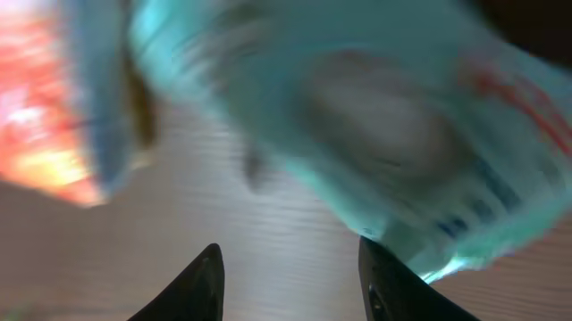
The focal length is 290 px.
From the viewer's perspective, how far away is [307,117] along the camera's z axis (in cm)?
9.5

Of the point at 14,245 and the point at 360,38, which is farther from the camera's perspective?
the point at 14,245

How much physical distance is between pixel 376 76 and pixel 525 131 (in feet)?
0.16

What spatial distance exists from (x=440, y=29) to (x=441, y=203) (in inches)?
2.30

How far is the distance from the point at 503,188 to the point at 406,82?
51 mm

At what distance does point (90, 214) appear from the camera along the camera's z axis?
13.3 cm

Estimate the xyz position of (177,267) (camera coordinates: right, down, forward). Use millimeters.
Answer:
(-54, 56, 148)

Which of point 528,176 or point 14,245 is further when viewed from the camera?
point 14,245

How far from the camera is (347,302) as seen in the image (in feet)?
0.48

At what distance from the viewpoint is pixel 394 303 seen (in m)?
0.07

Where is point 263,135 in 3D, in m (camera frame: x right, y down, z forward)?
(-0.007, -0.008, 0.100)

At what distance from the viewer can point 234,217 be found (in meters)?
0.12

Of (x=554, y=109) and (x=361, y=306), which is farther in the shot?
(x=361, y=306)

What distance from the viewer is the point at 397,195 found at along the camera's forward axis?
104mm

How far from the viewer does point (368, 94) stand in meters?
0.09

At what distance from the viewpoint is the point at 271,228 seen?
0.408 feet

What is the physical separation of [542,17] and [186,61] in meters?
0.10

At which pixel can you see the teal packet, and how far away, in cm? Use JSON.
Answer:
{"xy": [384, 134], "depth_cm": 9.5}
